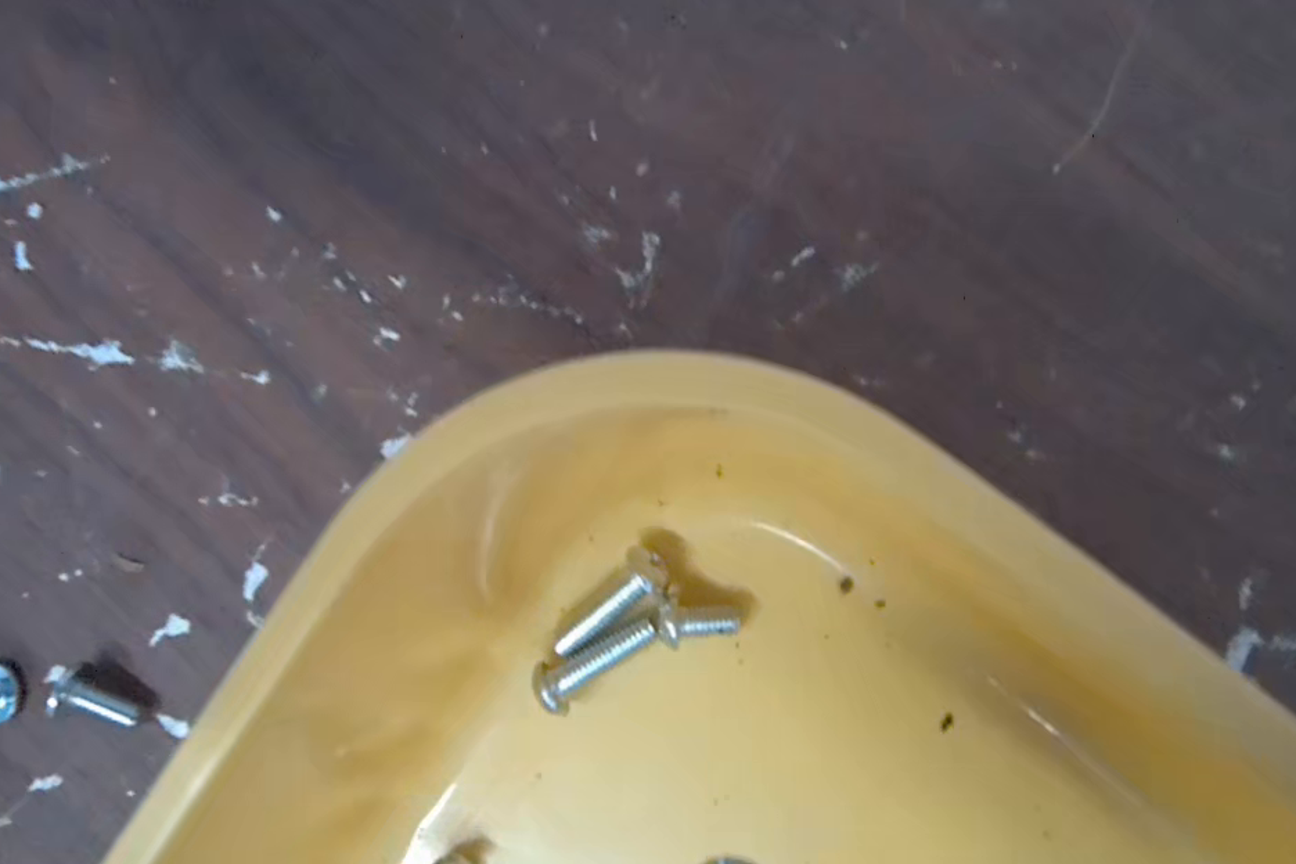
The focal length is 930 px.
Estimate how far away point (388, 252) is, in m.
0.18
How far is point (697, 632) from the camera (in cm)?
16.5
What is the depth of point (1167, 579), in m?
0.15
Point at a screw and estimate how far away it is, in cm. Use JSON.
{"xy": [640, 578], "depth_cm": 16.6}
